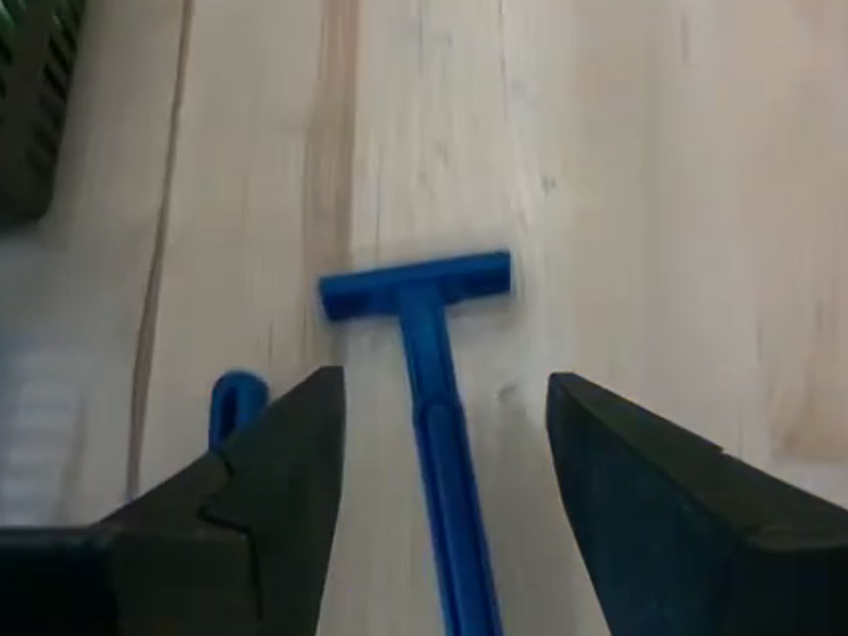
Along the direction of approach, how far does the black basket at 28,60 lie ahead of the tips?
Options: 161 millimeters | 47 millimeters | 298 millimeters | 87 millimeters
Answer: 47 millimeters
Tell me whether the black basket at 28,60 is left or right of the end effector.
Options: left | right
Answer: left
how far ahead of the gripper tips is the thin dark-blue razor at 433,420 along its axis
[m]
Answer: 0.015 meters
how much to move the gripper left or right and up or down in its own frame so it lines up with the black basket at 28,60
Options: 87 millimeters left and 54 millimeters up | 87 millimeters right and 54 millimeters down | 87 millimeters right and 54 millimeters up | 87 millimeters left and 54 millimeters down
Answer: 87 millimeters left and 54 millimeters up
